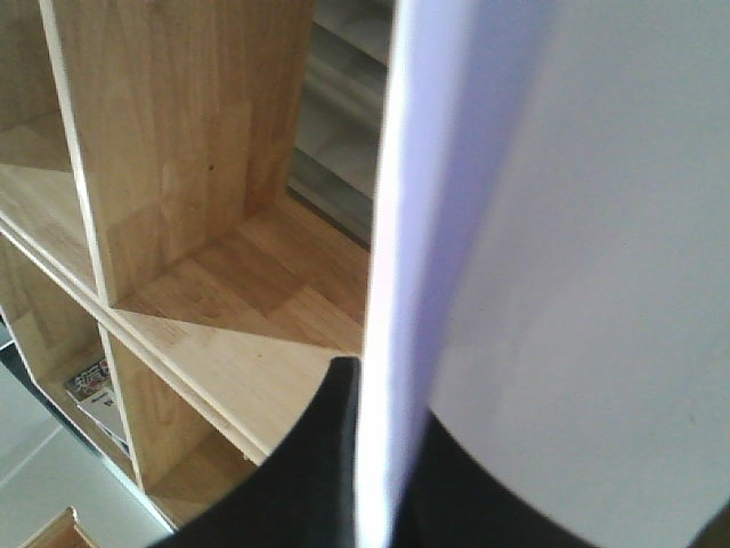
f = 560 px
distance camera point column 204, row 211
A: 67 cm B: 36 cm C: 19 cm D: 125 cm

A

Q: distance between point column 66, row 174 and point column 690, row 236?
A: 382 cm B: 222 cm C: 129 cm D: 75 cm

D

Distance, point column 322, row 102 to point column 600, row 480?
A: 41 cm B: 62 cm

B

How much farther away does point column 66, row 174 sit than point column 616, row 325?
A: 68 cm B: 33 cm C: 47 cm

C

